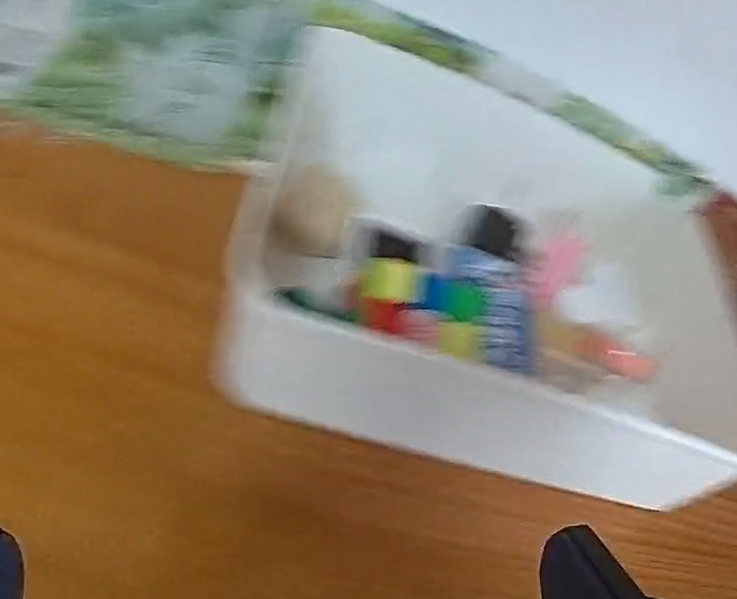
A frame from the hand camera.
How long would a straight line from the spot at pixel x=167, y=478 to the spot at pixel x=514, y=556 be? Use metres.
about 0.18 metres

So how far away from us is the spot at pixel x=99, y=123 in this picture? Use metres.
about 0.38 metres

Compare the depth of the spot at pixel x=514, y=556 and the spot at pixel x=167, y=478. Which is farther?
the spot at pixel x=514, y=556

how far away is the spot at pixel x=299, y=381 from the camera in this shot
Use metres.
about 0.26 metres

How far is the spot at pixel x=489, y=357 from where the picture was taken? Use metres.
about 0.33 metres

